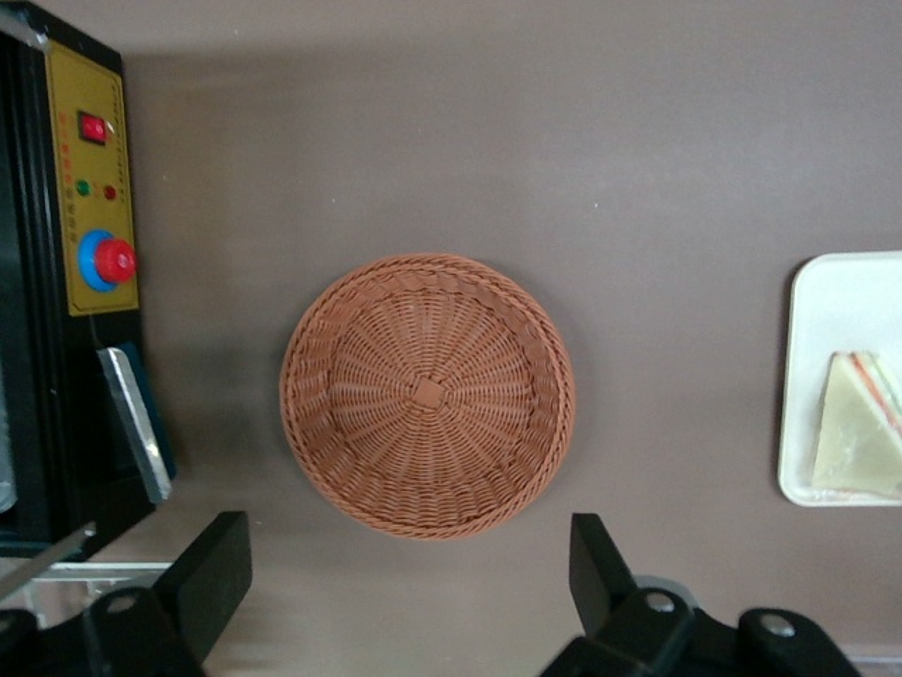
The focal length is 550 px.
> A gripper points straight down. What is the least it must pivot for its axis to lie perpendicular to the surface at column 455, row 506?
49°
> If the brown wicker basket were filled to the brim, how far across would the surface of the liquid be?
11 inches
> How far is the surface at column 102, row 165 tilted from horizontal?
87°
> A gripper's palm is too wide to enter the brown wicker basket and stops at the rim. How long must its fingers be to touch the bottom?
2 inches
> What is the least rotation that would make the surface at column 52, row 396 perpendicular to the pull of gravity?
51°
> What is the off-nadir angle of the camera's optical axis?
10°
